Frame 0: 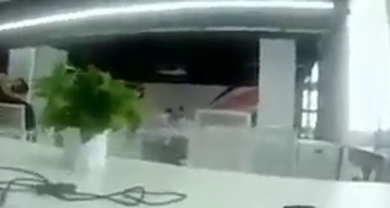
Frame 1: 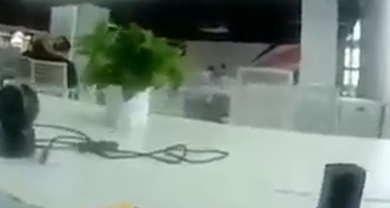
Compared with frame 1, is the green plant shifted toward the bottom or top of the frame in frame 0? bottom
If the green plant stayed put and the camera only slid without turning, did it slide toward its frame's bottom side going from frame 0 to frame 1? yes
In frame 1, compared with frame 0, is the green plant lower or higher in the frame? higher
